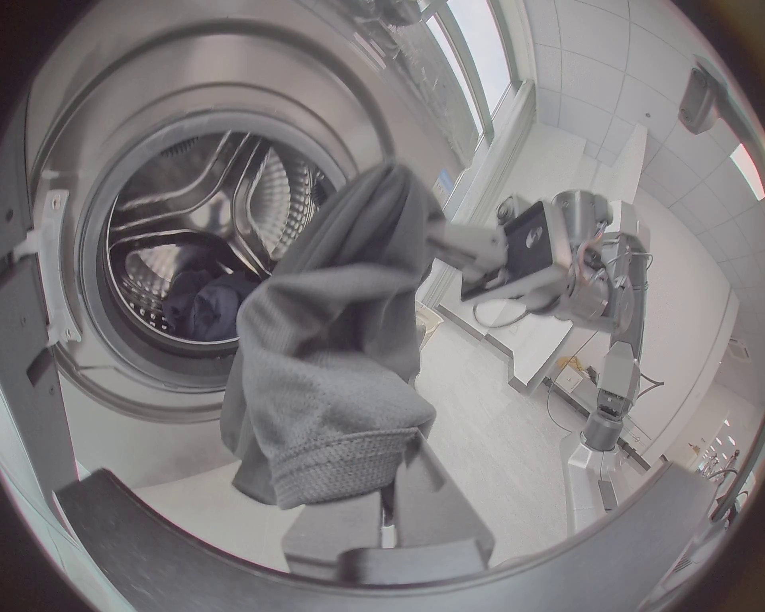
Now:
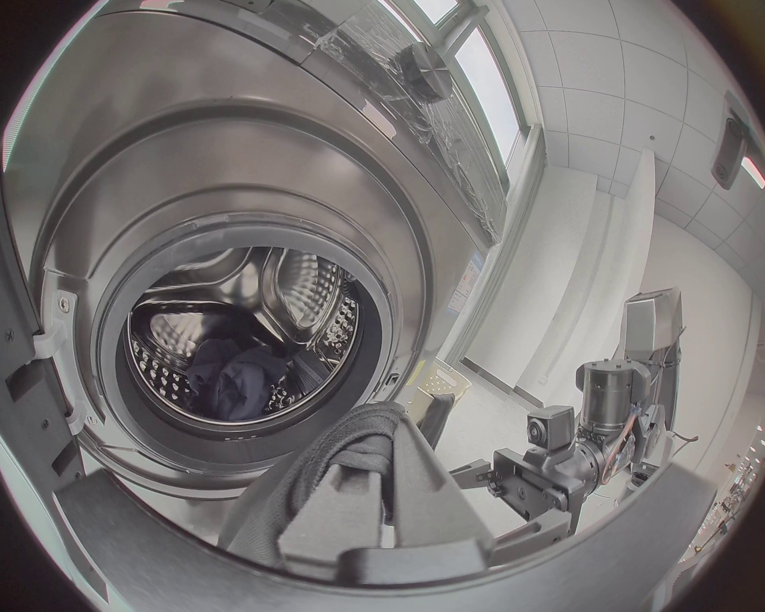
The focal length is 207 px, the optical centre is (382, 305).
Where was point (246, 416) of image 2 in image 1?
[221, 336]
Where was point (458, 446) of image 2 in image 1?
[432, 383]
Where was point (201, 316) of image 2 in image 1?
[175, 249]
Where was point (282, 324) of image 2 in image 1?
[255, 253]
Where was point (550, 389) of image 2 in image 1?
[519, 338]
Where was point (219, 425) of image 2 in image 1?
[195, 345]
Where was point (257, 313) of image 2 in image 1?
[231, 243]
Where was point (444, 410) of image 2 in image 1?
[416, 339]
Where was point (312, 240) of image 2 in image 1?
[285, 131]
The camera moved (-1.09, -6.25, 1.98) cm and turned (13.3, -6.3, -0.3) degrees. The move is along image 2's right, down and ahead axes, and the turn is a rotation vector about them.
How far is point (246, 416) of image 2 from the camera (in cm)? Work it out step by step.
Match in image 1: (221, 336)
Lens distortion: too large to triangulate
Depth by eye ≈ 26.7 cm
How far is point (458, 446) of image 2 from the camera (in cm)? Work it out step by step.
Match in image 1: (432, 383)
Lens distortion: too large to triangulate
Depth by eye ≈ 88.6 cm
